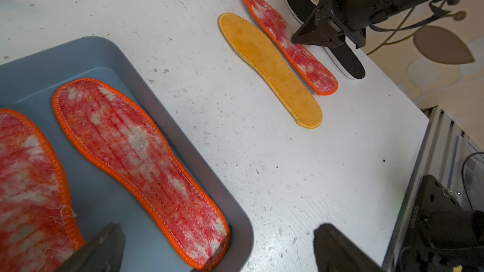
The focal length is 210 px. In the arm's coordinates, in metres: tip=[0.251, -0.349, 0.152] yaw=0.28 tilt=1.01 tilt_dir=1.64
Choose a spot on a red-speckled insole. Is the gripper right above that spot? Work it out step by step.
Red-speckled insole: pixel (109, 129)
Spot straight below the gripper: (179, 236)
Offset right in the image ≈ -0.083 m
Offset up in the image ≈ 0.094 m
Image right, in the arm's axes = (cos(yaw), sin(yaw)) = (cos(0.28), sin(0.28)) = (0.961, 0.276)
Image up, in the arm's axes = (-sin(yaw), cos(yaw)) = (-0.276, 0.961)
Move = offset right × image right + offset up × image up = -0.083 × (0.961, 0.276) + 0.094 × (-0.276, 0.961) = (-0.106, 0.067) m
Goal = tip + move = (0.251, -0.349) + (-0.106, 0.067) = (0.145, -0.282) m
Distance to move = √((-0.106)² + 0.067²) = 0.125 m
Lined up (within 0.02 m)? 0.125 ≥ 0.02, so no
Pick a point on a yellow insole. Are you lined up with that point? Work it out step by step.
Yellow insole: pixel (257, 50)
Spot straight below the gripper: (179, 236)
Offset right in the image ≈ 0.104 m
Offset up in the image ≈ 0.258 m
Image right, in the arm's axes = (cos(yaw), sin(yaw)) = (cos(0.28), sin(0.28)) = (0.961, 0.276)
Image up, in the arm's axes = (-sin(yaw), cos(yaw)) = (-0.276, 0.961)
Move = offset right × image right + offset up × image up = 0.104 × (0.961, 0.276) + 0.258 × (-0.276, 0.961) = (0.029, 0.277) m
Goal = tip + move = (0.251, -0.349) + (0.029, 0.277) = (0.280, -0.072) m
Distance to move = √(0.029² + 0.277²) = 0.279 m
Lined up (within 0.02 m)? 0.279 ≥ 0.02, so no
